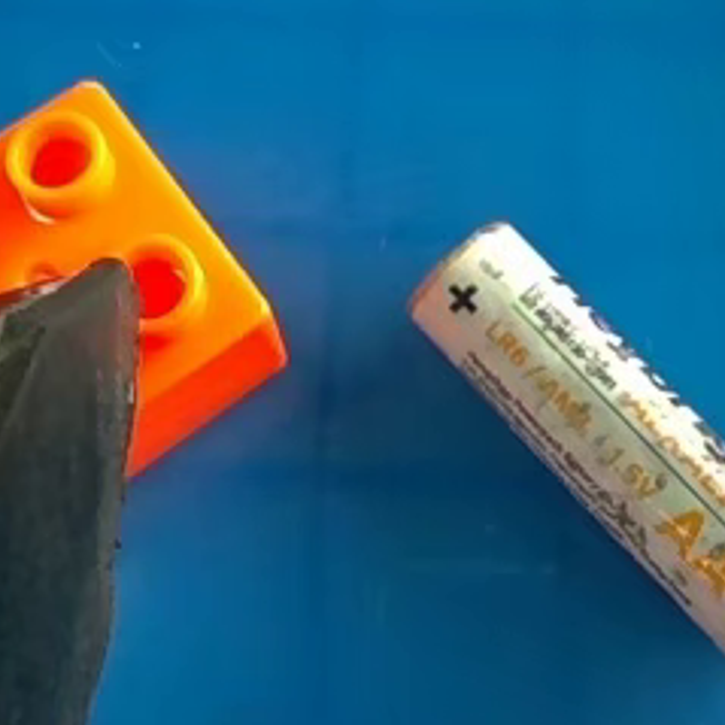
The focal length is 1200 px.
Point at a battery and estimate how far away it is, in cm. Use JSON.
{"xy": [632, 450], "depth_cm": 11.5}
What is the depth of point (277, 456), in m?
0.13
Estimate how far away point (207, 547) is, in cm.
12.3
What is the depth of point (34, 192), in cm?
11.5
